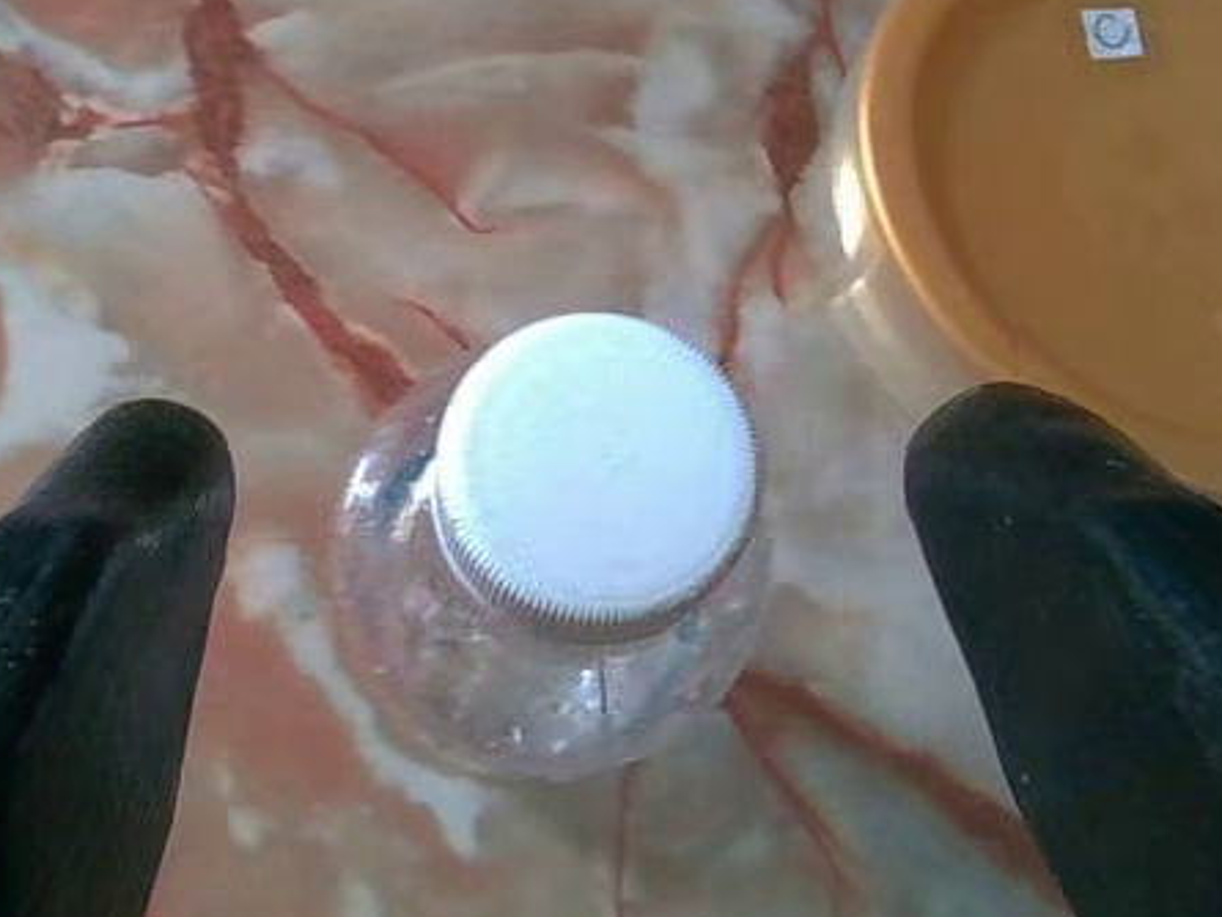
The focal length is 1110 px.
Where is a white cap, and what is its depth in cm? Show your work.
Position in the image: (597, 468)
Edges: (457, 390), (736, 550)
Apparent span = √((736 - 457)² + (550 - 390)²) = 322 px
Real span ≈ 2.9 cm
Distance = focal length · real span / apparent span = 1110 · 2.9 / 322 = 10.0 cm
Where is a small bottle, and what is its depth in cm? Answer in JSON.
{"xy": [550, 558], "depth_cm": 9.6}
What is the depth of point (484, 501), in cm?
9.7
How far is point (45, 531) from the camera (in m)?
0.07
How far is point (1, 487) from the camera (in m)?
0.23
